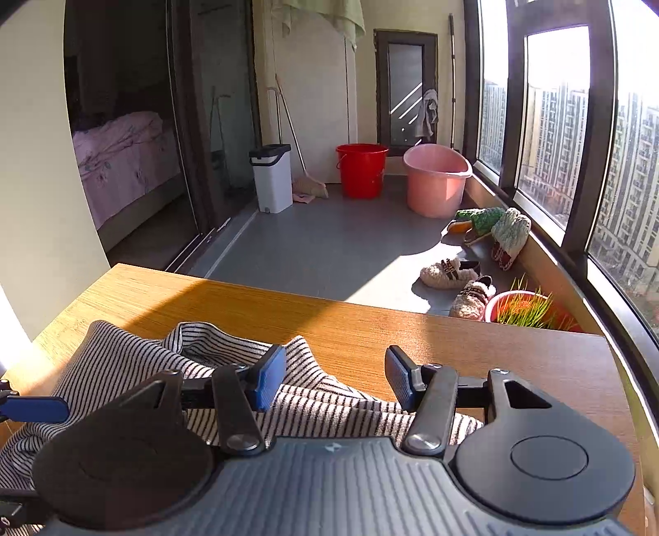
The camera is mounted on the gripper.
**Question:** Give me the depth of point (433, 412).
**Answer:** 0.07 meters

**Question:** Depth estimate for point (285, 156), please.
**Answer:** 1.72 meters

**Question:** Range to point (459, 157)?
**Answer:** 1.71 meters

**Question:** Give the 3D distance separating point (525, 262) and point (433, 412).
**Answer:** 1.32 meters

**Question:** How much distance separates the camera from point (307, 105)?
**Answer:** 1.86 meters

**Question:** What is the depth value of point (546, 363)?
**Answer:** 0.20 meters

